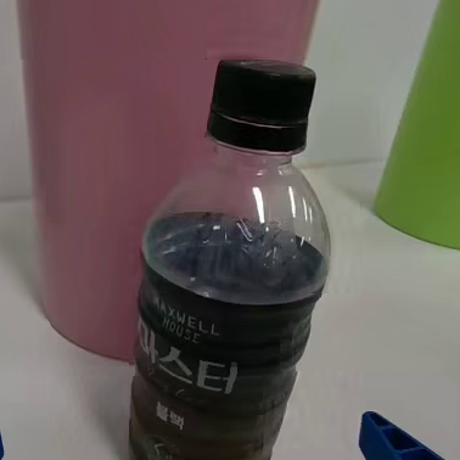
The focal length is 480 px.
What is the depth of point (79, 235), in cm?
25.9
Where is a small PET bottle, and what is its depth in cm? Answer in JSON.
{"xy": [225, 293], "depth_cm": 15.0}
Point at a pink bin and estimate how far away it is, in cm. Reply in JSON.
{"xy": [156, 111], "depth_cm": 21.3}
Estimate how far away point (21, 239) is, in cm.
41.8
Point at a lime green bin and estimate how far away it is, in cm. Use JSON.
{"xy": [437, 123], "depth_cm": 45.8}
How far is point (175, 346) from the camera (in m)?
0.166
